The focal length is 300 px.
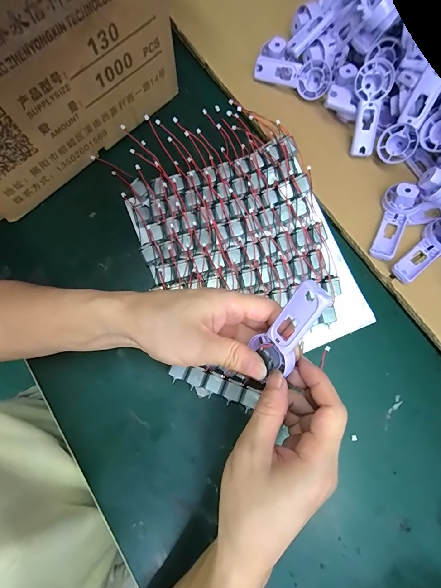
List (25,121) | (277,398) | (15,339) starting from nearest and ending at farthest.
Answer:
1. (277,398)
2. (15,339)
3. (25,121)

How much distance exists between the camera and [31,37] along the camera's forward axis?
0.229m

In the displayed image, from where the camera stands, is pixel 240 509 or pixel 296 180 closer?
pixel 240 509

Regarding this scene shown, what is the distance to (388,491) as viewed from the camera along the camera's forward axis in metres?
0.294

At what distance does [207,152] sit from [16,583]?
42.7 cm

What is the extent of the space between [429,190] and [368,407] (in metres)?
0.237

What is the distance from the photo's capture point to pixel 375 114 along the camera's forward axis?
34.0cm

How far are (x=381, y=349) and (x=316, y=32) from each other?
0.377 m

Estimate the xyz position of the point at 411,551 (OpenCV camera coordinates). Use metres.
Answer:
(0.181, 0.244, 0.283)

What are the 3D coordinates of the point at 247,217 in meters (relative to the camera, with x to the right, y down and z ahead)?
(0.031, -0.088, 0.341)

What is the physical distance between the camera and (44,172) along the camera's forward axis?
12.87 inches

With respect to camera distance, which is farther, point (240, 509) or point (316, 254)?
point (316, 254)

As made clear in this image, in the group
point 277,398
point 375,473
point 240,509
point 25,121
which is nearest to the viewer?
point 240,509

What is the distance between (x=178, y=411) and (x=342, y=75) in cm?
43.5

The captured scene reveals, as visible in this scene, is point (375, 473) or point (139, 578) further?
point (375, 473)

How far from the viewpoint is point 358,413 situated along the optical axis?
314 millimetres

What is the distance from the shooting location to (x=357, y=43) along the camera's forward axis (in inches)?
13.59

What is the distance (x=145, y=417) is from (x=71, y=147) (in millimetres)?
303

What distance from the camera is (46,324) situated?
0.790 ft

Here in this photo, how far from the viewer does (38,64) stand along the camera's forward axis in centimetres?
24.5

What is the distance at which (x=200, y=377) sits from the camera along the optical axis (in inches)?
11.91

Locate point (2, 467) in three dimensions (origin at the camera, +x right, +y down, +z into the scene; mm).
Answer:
(-185, 147, 253)

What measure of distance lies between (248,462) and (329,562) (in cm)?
18.3
